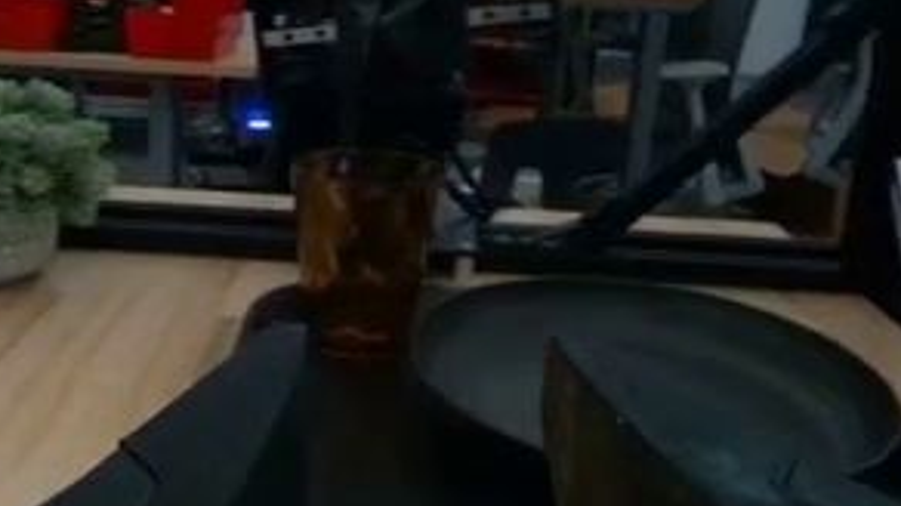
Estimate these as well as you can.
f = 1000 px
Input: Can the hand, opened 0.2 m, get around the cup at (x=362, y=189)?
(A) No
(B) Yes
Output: B
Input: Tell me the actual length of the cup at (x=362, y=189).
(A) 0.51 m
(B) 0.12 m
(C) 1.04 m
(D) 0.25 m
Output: B
